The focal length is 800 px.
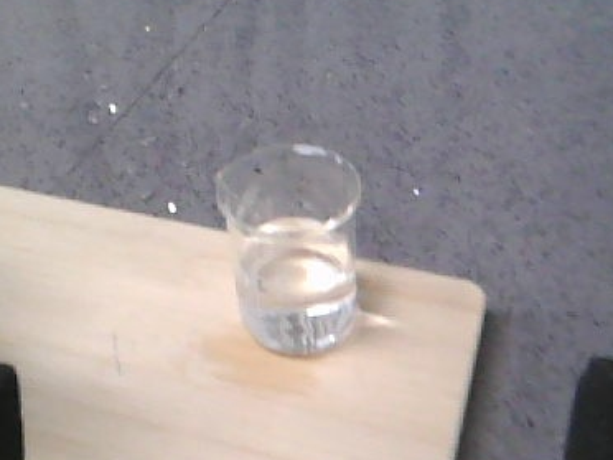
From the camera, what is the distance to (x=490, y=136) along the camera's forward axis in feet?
1.396

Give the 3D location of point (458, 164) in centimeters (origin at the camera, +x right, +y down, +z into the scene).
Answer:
(7.7, -3.3, 40.7)

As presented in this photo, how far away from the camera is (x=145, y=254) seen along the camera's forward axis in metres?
0.334

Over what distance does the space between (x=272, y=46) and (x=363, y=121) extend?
0.346 ft

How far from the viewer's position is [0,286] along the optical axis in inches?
12.72

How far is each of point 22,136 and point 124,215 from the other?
124mm

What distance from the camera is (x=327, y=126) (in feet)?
1.441

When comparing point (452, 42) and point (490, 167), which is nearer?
point (490, 167)

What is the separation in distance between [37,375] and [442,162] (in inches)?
8.69

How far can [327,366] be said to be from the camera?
0.933 feet

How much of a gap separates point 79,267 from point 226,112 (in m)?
0.156

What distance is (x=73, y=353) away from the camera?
0.966ft

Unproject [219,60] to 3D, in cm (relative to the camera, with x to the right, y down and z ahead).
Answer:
(-5.4, -10.6, 50.2)

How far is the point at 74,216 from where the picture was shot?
1.166 feet

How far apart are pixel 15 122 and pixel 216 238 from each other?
0.180 m

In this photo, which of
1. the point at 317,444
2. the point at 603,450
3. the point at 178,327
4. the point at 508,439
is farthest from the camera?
the point at 178,327

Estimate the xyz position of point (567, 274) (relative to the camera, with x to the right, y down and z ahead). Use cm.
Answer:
(11.0, 1.9, 34.1)

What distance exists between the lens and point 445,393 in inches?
10.79

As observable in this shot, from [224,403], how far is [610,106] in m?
0.287

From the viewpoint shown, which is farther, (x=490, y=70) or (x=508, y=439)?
(x=490, y=70)

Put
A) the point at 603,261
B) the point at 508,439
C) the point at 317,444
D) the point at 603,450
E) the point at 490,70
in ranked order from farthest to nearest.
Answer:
the point at 490,70 → the point at 603,261 → the point at 508,439 → the point at 317,444 → the point at 603,450

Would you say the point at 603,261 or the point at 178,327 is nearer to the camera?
the point at 178,327

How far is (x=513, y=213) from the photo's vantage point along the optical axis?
375 millimetres
